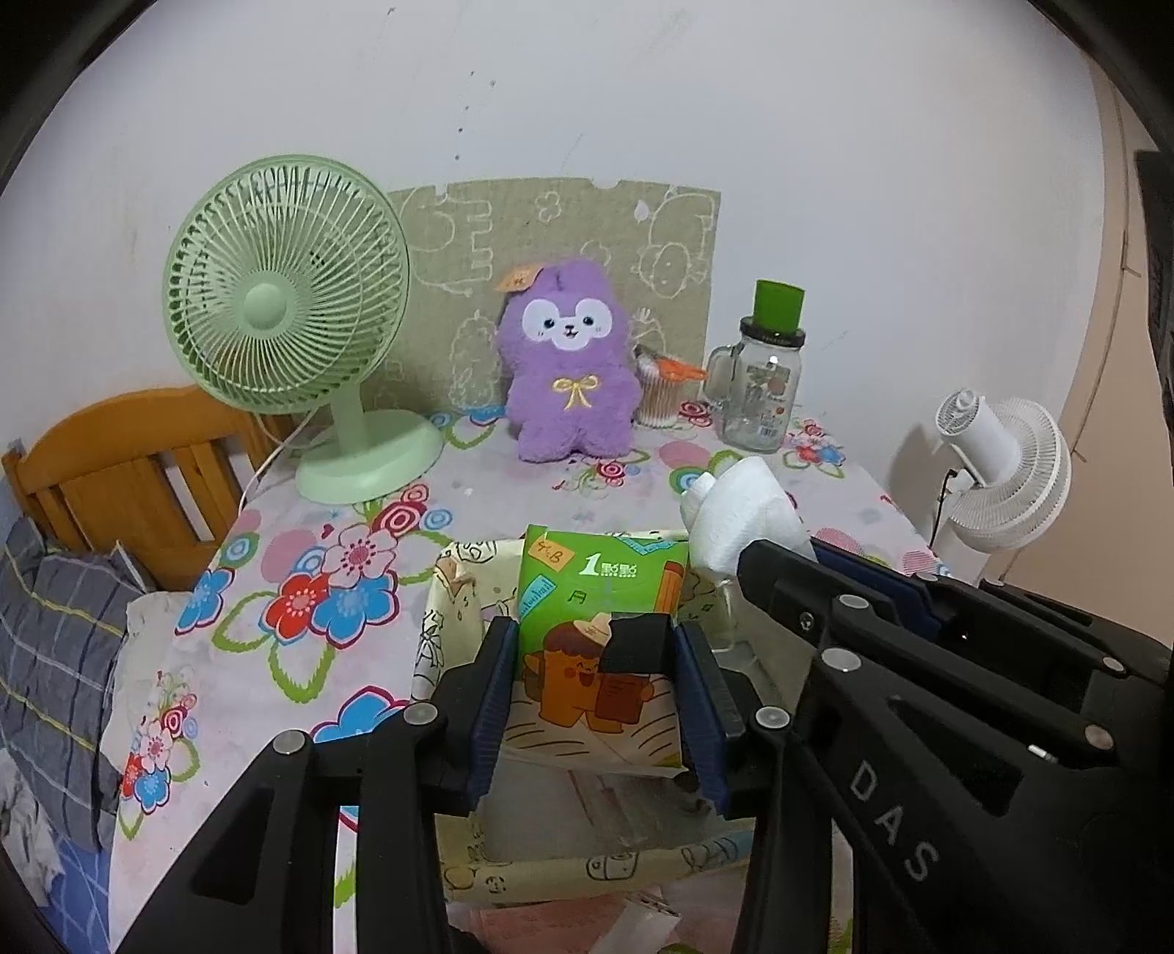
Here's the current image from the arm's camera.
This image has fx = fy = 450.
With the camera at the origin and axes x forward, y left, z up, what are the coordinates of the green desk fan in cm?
(24.6, 21.2, 14.0)

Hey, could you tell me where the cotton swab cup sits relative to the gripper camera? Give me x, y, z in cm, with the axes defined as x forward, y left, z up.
(48.8, -7.7, 13.9)

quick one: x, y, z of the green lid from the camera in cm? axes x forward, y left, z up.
(38.9, -18.7, 20.6)

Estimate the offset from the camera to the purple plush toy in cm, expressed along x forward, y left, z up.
(41.7, 2.2, 14.0)

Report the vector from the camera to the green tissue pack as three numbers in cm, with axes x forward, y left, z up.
(11.3, -0.3, -3.0)

